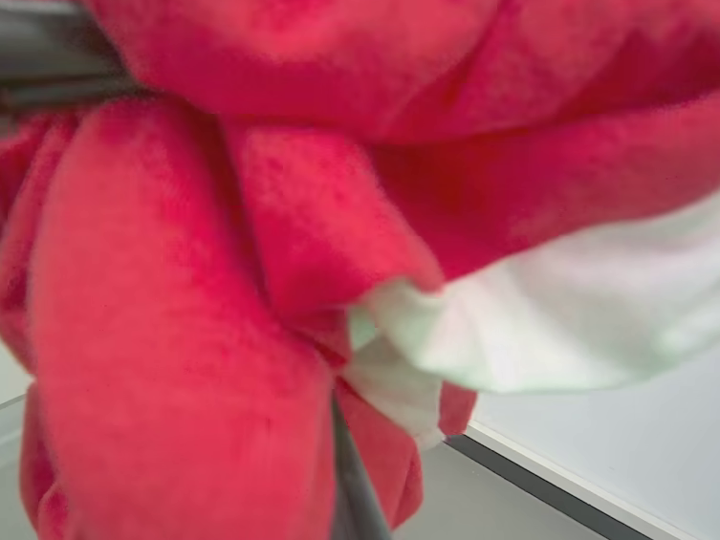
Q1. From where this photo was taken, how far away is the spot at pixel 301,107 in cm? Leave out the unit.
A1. 6.3

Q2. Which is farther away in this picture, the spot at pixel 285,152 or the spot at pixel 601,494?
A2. spot at pixel 601,494

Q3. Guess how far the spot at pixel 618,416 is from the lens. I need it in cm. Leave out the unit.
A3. 63.9

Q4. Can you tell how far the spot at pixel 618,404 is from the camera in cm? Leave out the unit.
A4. 63.5

